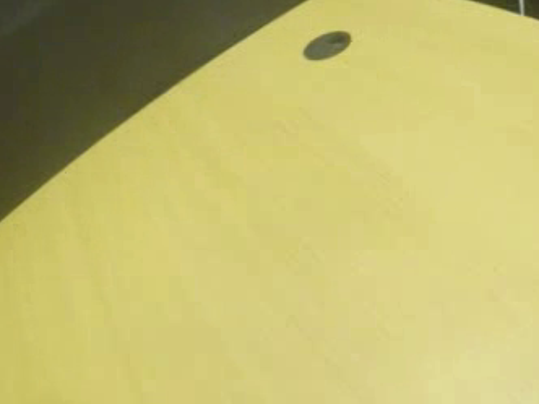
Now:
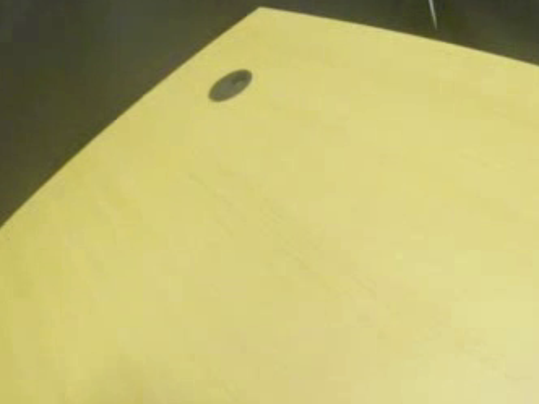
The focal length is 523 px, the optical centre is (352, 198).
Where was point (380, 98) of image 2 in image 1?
[484, 72]
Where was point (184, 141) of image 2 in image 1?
[274, 98]
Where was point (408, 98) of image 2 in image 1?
[513, 75]
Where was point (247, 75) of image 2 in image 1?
[345, 37]
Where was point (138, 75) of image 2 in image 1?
[227, 28]
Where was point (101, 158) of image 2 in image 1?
[181, 107]
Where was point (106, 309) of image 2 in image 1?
[174, 258]
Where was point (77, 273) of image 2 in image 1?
[145, 220]
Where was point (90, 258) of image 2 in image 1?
[161, 206]
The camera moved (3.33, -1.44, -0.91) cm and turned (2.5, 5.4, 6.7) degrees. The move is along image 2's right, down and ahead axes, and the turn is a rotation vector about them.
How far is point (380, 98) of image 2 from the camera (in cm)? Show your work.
Same point in image 1: (484, 72)
Lens distortion: too large to triangulate
Depth by eye ≈ 45.0 cm
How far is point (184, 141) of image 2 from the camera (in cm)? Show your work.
Same point in image 1: (274, 98)
Lens distortion: too large to triangulate
Depth by eye ≈ 51.8 cm
